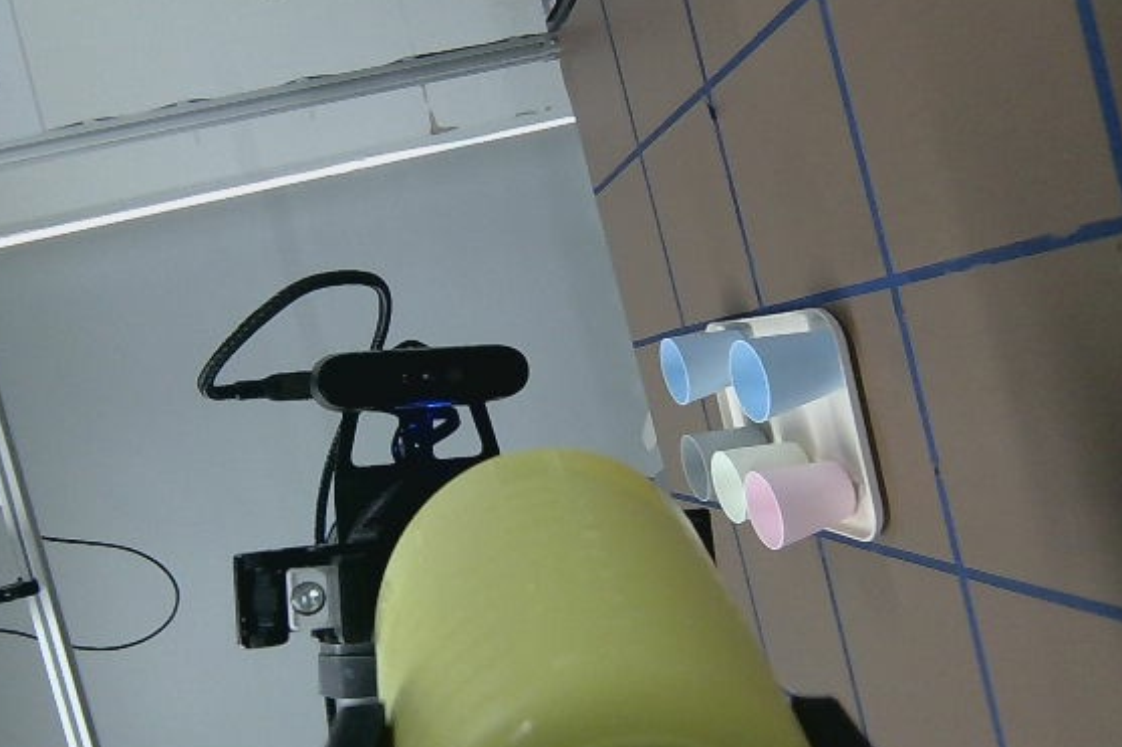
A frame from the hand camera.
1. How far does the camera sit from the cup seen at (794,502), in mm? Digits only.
873
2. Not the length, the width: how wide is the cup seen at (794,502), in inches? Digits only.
2.5
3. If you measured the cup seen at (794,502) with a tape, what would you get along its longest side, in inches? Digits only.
3.9
